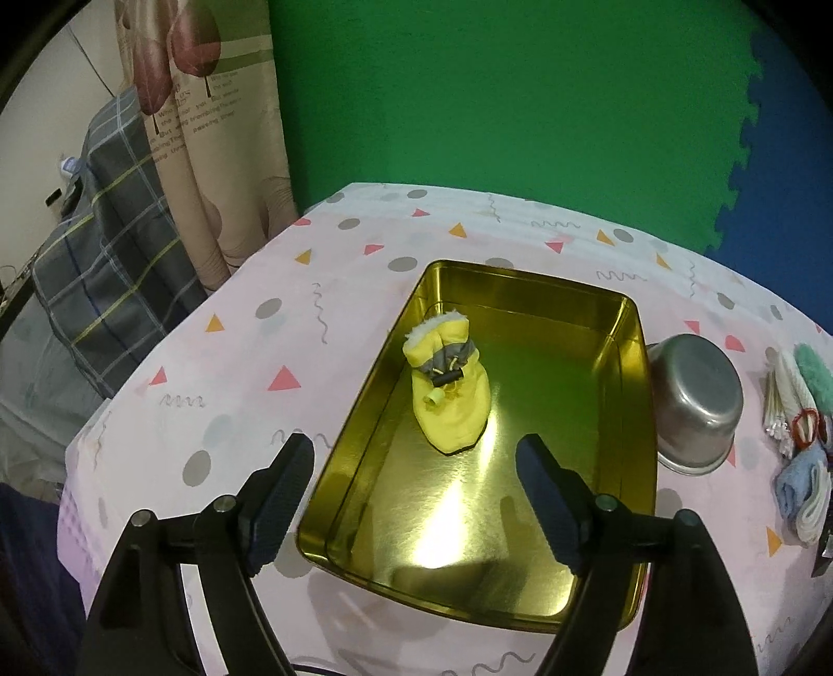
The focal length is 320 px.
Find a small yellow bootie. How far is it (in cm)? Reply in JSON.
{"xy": [451, 393], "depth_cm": 21.1}
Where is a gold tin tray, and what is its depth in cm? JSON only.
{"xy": [630, 375], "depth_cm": 19.6}
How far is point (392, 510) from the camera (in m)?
0.183
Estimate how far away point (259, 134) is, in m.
0.404
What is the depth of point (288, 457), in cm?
9.4
